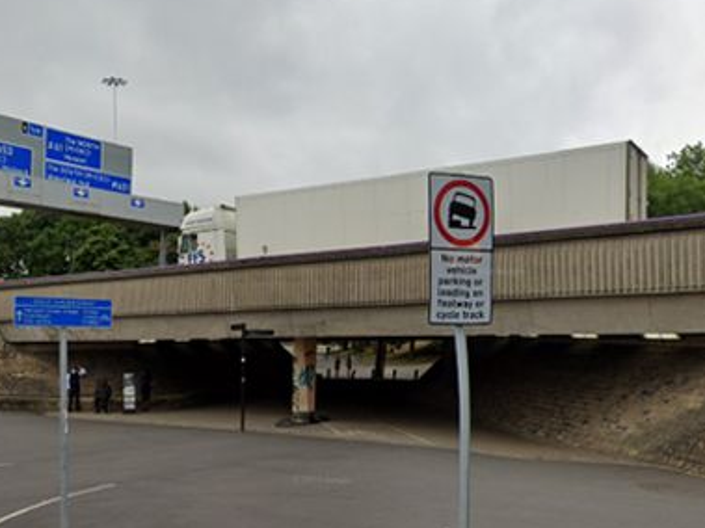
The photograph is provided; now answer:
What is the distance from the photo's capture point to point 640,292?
14.5m

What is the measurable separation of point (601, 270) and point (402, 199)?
804 centimetres

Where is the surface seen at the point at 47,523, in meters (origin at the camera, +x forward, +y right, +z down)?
(9.36, -3.89, 3.37)

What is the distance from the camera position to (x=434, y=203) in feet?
15.5

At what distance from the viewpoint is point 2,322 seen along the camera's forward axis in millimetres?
29048

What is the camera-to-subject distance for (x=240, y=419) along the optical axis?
21.6 metres

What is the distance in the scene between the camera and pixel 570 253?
618 inches

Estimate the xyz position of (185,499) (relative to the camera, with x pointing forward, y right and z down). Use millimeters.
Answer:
(10753, -2455, 3538)

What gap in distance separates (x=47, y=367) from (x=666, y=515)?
24.2 meters

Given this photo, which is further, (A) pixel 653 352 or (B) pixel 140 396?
(B) pixel 140 396

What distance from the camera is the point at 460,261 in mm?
4871

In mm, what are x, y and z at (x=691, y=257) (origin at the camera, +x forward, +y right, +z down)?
(13842, 6569, -79)

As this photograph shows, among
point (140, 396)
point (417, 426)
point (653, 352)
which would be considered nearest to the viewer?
point (653, 352)

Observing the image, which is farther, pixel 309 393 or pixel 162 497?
pixel 309 393

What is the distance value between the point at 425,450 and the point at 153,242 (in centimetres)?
5169

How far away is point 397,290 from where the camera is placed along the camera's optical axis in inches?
741

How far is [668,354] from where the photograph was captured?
622 inches

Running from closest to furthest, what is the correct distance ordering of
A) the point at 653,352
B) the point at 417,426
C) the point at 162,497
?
the point at 162,497, the point at 653,352, the point at 417,426

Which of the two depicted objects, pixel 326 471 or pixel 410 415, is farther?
pixel 410 415

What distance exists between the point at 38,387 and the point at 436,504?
69.6ft

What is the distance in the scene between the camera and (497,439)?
56.9ft

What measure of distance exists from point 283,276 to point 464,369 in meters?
16.7

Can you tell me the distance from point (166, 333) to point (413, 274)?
9.97m
